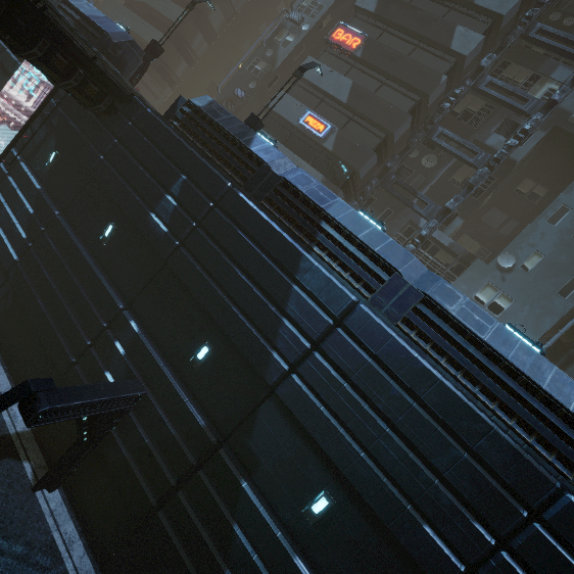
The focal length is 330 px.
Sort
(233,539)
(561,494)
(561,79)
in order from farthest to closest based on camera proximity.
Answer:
1. (561,79)
2. (233,539)
3. (561,494)

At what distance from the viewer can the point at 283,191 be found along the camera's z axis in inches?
442

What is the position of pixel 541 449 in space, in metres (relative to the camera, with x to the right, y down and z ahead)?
(5.93, 3.81, 7.86)

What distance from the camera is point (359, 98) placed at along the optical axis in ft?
69.7

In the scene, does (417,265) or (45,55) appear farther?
(45,55)

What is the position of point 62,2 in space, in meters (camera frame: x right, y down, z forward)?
(-12.55, -15.89, 17.77)

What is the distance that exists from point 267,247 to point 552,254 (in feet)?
58.6

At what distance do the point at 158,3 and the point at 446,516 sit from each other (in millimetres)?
44904

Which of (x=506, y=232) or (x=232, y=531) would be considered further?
(x=506, y=232)

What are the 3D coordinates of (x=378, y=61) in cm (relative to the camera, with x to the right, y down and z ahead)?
(589, -1461, 2132)

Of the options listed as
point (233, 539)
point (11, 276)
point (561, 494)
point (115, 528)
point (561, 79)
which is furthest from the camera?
point (561, 79)

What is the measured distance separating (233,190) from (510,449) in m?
10.6

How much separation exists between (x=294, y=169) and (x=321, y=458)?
9.56 m

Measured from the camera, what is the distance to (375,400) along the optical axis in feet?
28.5

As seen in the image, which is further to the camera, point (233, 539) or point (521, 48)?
point (521, 48)

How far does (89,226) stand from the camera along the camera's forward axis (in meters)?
13.4

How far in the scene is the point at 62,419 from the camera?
27.8 ft

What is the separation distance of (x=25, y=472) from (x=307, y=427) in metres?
9.99

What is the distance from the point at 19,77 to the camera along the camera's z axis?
1676cm

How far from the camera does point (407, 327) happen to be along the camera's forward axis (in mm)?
9247

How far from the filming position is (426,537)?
7815mm

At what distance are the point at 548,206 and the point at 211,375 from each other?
69.7ft

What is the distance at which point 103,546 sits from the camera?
10.5 m
